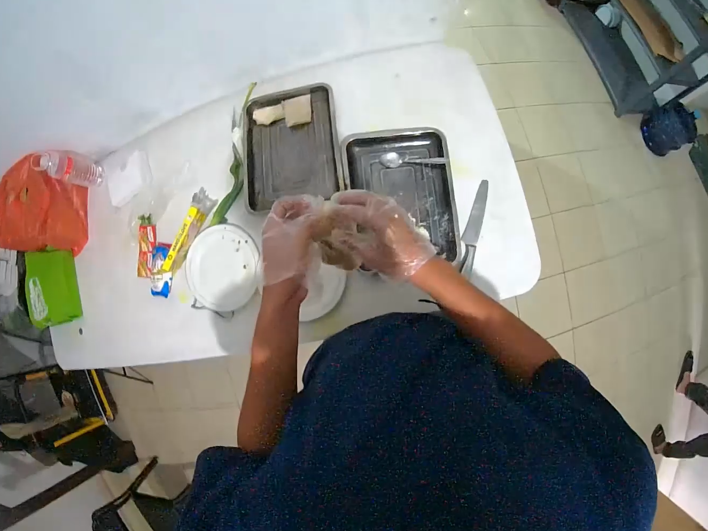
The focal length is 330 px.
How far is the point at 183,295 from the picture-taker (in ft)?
2.74

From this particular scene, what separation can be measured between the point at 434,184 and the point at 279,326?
1.781 ft

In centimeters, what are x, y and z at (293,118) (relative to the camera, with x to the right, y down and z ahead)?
(-16.4, -39.7, 81.2)

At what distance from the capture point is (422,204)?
0.78 metres

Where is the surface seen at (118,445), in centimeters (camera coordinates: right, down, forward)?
(-159.9, 122.7, 154.9)

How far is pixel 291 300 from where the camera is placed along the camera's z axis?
0.42 m

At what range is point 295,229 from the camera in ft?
1.38

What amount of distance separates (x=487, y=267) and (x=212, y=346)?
750 millimetres

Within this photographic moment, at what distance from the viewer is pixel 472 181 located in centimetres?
76.0

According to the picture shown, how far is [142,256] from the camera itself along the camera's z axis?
863 millimetres

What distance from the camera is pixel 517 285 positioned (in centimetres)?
73.5

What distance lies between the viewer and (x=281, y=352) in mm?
417

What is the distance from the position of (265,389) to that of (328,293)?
0.36 metres

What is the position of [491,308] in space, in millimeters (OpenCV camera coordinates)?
(189, 59, 421)

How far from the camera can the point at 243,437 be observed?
1.322ft

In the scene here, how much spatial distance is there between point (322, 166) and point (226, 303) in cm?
43.3

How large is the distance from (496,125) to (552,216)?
0.91 meters

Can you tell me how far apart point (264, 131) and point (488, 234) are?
25.56 inches
